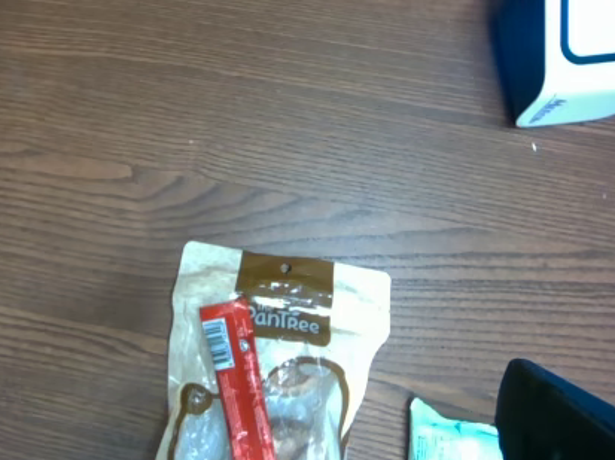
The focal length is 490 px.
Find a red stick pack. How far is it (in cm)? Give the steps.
Position in the image: (227, 317)
Edge pixels: (222, 397), (263, 389)
Apparent span = sqrt((263 - 222)**2 + (397 - 389)**2) = 42 px
Physical span ~ 2.7 cm
Depth = focal length * physical span / apparent span = 490 * 2.7 / 42 = 31.5 cm
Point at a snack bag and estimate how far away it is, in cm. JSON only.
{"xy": [319, 301], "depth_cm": 34.1}
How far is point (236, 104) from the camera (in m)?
0.39
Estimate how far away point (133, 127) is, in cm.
38.2
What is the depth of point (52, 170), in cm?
37.4
